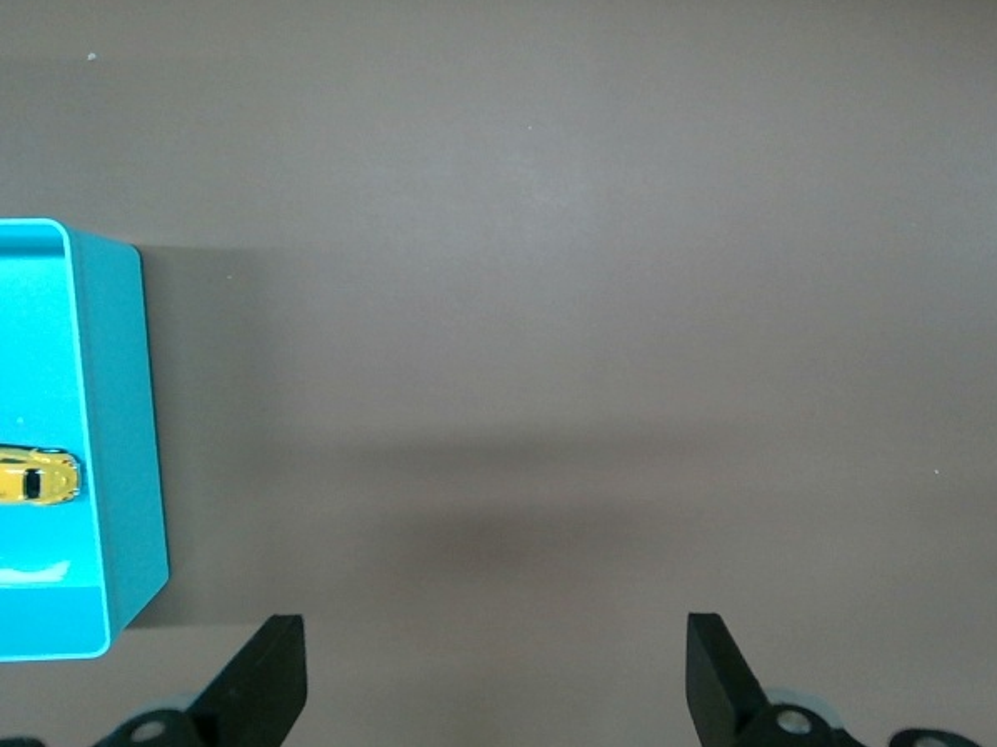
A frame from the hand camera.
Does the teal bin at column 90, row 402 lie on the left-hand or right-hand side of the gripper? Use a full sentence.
To bring the tool in line with the teal bin at column 90, row 402, nudge it left.
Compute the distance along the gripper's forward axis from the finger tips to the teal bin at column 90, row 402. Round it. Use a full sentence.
Projected onto the approach axis, the distance from the fingertips to the teal bin at column 90, row 402 comes to 12 in.
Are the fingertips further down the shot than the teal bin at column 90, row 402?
Yes.
